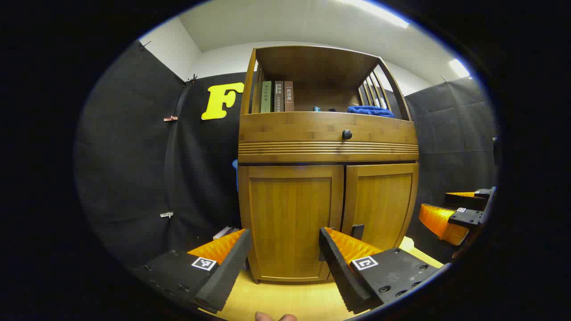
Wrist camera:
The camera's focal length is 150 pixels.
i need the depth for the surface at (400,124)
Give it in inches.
roughly 13.0 inches
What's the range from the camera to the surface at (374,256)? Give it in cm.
roughly 6.3 centimeters
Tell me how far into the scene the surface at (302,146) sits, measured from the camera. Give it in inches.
roughly 14.1 inches
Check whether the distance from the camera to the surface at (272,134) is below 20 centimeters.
no
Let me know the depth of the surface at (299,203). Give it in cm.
roughly 36.8 centimeters
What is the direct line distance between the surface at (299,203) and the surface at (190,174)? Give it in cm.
roughly 78.3 centimeters
